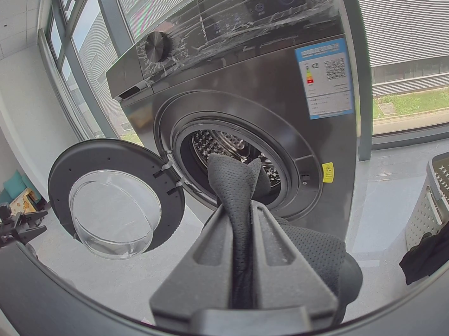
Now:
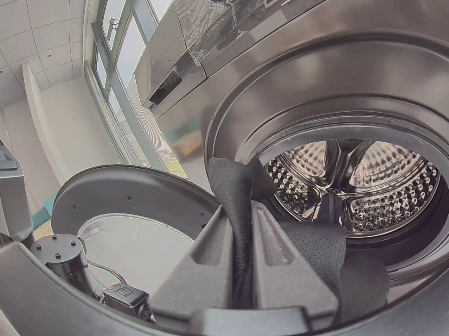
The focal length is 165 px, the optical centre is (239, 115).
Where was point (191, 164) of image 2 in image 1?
[145, 135]
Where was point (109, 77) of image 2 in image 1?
[64, 47]
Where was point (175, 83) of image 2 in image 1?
[136, 91]
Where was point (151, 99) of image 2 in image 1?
[120, 95]
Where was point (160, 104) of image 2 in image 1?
[126, 99]
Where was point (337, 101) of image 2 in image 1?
[210, 113]
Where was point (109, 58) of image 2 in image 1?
[65, 27]
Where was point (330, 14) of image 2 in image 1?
[202, 81]
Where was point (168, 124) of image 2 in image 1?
[131, 111]
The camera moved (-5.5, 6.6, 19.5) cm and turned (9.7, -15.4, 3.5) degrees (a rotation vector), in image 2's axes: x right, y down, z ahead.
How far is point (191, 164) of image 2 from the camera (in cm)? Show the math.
Same point in image 1: (145, 135)
Lens distortion: too large to triangulate
Depth ≈ 30.8 cm
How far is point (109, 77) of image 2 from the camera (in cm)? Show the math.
Same point in image 1: (64, 47)
Lens distortion: too large to triangulate
Depth ≈ 209.7 cm
